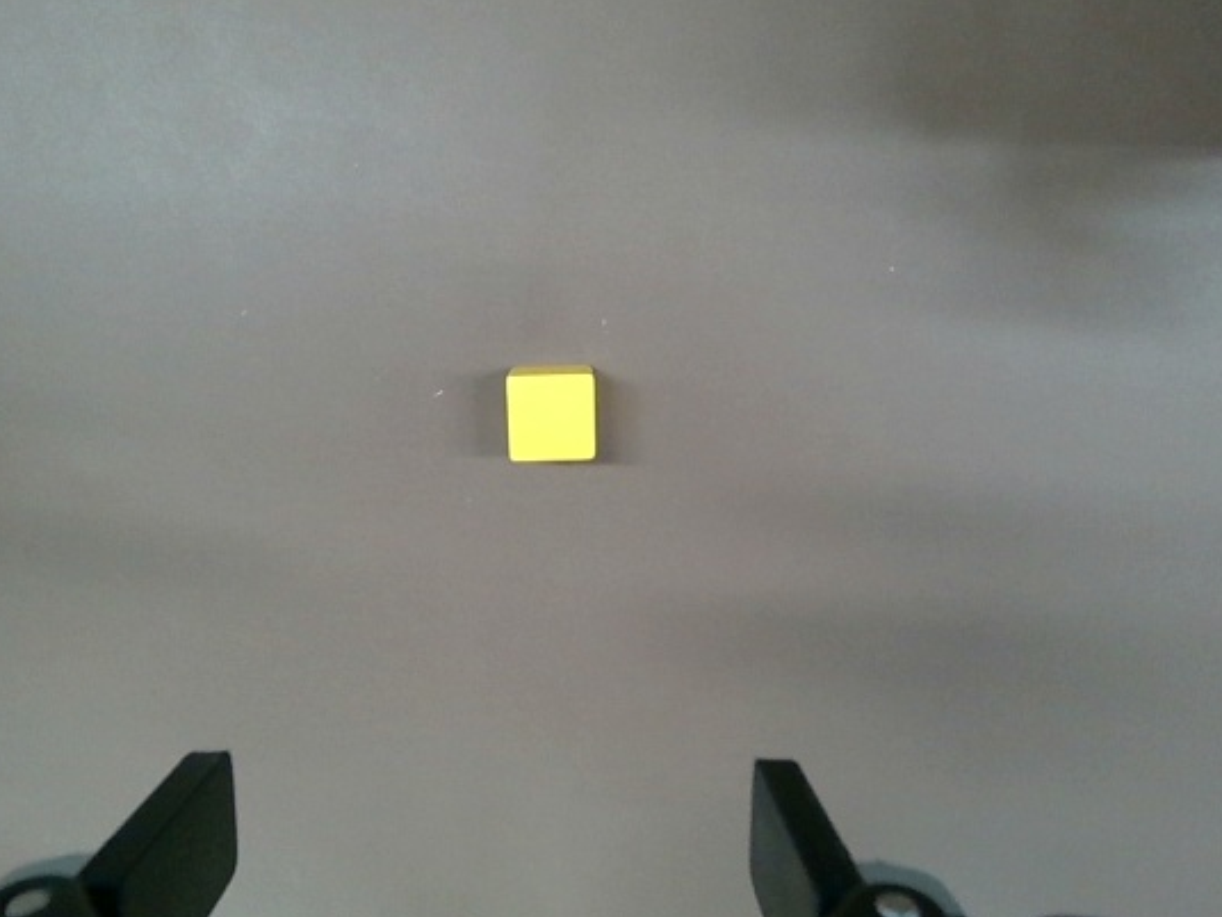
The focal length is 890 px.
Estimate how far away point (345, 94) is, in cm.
51.9
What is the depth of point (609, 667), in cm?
58.9
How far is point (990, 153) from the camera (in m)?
0.511
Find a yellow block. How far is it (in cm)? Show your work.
Position in the image: (550, 398)
Edges: (549, 368), (554, 461)
Size in pixels = sqrt((554 - 549)^2 + (461 - 368)^2) = 93 px
Real size ≈ 5.3 cm
Depth = focal length * real size / size in pixels = 890 * 5.3 / 93 = 50.7 cm
